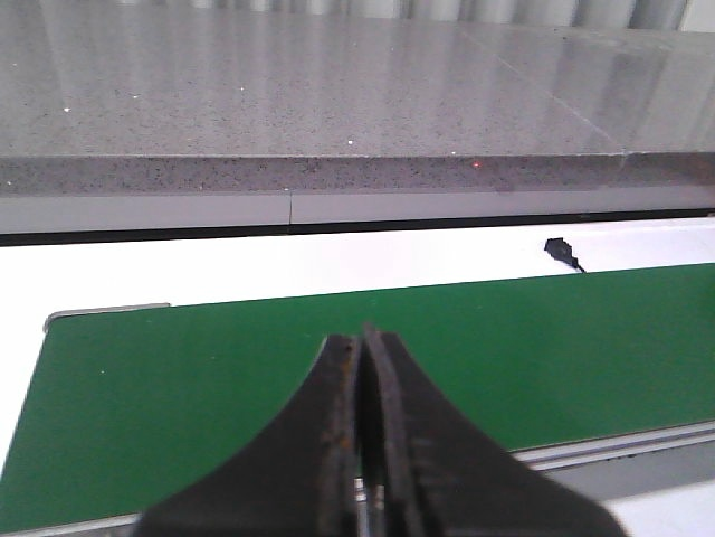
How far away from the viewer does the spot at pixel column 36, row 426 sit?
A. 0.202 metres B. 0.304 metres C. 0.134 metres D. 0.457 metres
B

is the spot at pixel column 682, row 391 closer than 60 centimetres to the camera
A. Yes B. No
A

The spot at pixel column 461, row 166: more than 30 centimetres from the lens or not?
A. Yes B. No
A

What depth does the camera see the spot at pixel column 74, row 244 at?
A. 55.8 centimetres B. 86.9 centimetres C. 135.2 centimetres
A

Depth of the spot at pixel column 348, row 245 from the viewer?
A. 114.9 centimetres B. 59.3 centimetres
B

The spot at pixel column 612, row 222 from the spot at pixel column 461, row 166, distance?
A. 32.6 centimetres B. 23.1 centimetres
B

